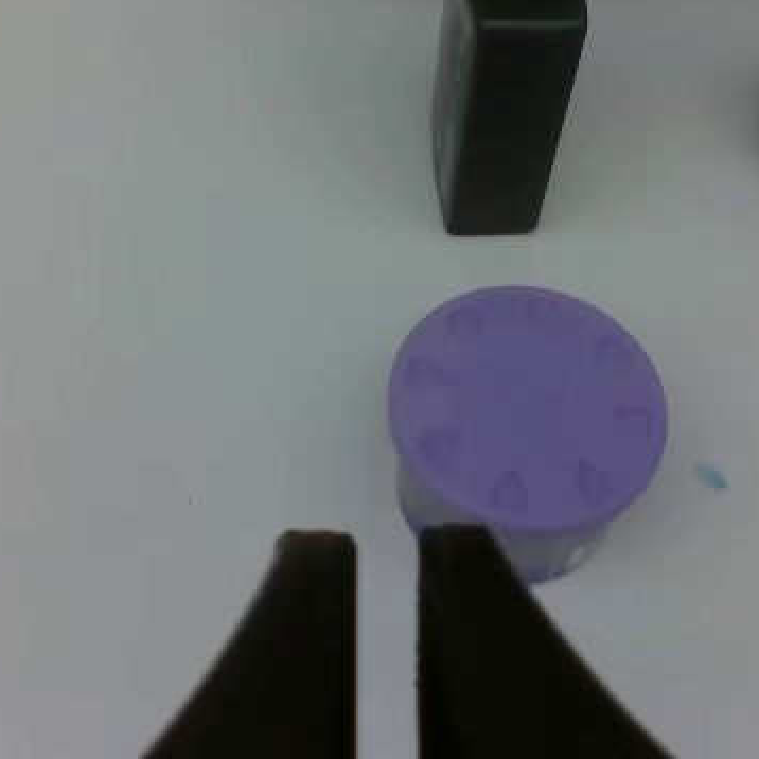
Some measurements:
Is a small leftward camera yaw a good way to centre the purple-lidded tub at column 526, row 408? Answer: No.
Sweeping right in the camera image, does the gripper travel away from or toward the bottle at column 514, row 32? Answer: Toward.
